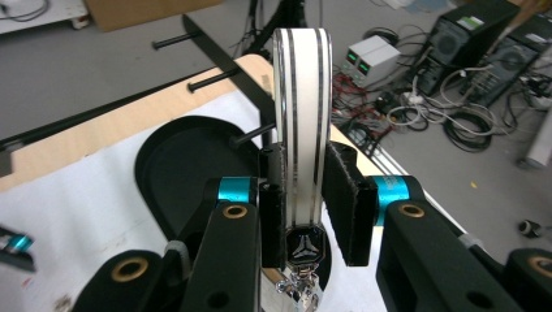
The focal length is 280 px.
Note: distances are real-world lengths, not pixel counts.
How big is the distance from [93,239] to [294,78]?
34.6 centimetres

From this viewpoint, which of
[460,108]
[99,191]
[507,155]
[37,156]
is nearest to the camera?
[99,191]

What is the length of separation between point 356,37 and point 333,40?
0.473 feet

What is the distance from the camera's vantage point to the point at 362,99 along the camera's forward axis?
135.0 cm

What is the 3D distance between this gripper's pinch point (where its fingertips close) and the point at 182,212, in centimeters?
27.8

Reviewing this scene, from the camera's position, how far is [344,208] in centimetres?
8.6

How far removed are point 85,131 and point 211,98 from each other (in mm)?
202

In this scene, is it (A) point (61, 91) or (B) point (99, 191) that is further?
(A) point (61, 91)

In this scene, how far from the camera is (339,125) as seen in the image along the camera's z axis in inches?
49.51

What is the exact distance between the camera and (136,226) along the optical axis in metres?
0.342

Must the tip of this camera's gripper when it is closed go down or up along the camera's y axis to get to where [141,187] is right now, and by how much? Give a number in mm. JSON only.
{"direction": "down", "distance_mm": 31}

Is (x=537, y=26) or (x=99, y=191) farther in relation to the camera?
(x=537, y=26)

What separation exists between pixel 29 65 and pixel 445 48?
1911 millimetres

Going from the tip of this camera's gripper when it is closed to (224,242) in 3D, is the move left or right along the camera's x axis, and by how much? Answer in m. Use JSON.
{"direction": "left", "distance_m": 0.019}

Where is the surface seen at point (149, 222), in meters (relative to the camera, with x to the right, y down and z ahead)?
(-0.155, 0.082, 0.346)

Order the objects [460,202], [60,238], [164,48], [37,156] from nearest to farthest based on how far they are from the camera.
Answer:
[60,238] → [37,156] → [460,202] → [164,48]

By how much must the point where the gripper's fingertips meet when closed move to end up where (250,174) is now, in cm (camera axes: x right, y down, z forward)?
(-4.3, 1.7, 28.1)

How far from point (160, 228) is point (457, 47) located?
4.455ft

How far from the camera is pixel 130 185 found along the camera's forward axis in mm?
371

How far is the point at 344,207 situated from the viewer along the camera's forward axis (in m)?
0.086

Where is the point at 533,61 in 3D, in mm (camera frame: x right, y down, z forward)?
(1053, -387, 1146)

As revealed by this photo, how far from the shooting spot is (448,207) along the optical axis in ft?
3.572

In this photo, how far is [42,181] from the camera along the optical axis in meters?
0.368

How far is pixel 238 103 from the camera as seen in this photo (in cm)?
46.2

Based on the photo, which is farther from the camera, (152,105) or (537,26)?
(537,26)

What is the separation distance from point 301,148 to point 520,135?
165.0 cm

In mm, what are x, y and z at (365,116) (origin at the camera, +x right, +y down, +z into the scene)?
(408, -182, 1278)
